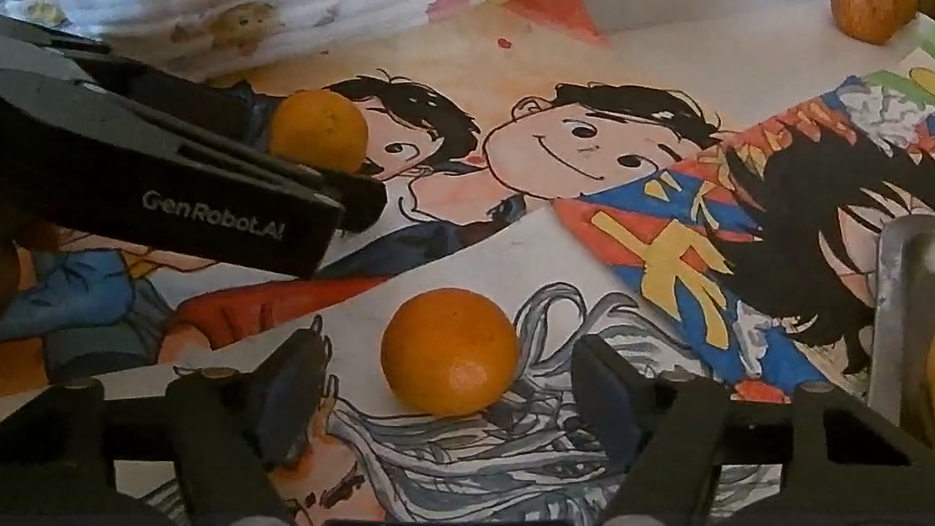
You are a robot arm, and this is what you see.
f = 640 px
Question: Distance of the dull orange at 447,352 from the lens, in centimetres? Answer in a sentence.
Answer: From the lens, the dull orange at 447,352 is about 15 centimetres away.

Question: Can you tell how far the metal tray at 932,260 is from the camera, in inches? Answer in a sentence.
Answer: In this image, the depth of the metal tray at 932,260 is roughly 8 inches.

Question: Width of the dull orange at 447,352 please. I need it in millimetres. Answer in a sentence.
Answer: The dull orange at 447,352 is approximately 33 millimetres in width.

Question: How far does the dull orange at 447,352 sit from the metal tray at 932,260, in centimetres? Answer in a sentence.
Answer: The metal tray at 932,260 and the dull orange at 447,352 are 19 centimetres apart.

